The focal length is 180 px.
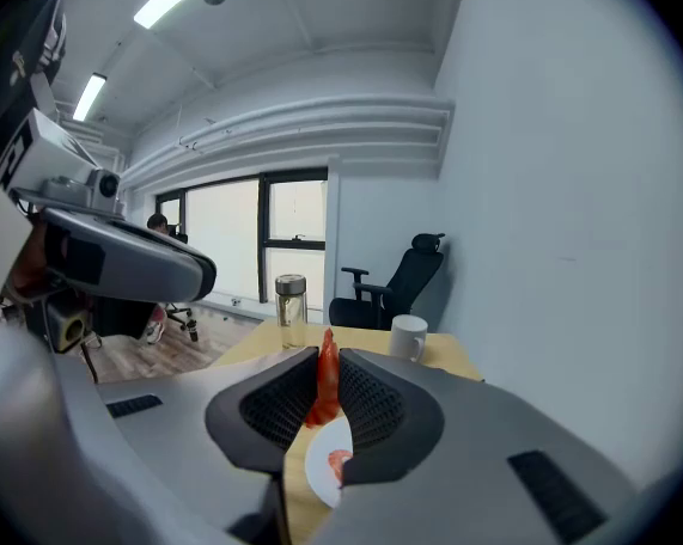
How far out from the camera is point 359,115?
116.9cm

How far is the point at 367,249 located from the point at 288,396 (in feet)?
5.551

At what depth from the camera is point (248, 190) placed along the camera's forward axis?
2.108 m

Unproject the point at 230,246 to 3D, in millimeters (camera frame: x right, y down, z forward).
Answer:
(-1592, -359, 2310)

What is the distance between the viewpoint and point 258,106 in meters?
1.441

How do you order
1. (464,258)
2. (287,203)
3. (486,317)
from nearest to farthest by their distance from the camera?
(486,317), (464,258), (287,203)

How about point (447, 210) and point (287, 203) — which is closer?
point (447, 210)

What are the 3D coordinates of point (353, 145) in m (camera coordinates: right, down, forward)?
(0.129, -1.235, 1.528)

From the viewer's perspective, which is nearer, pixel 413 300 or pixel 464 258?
pixel 464 258

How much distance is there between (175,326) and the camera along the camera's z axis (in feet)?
5.206

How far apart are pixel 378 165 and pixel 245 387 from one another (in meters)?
1.875

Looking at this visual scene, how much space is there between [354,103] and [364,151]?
0.545 metres

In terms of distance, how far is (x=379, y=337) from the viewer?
512mm

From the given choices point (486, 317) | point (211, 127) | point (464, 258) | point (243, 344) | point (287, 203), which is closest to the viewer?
point (243, 344)

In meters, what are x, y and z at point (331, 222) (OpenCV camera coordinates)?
(-0.091, -0.482, 1.709)

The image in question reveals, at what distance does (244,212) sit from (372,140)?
5.964 feet

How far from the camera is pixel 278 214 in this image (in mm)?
2120

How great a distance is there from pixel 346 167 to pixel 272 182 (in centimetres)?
100.6

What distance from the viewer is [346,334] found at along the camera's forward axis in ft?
1.723

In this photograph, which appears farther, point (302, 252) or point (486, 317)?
point (302, 252)

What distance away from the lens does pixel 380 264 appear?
5.653 ft

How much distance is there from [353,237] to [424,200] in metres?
0.759

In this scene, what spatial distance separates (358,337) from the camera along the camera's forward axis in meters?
0.510
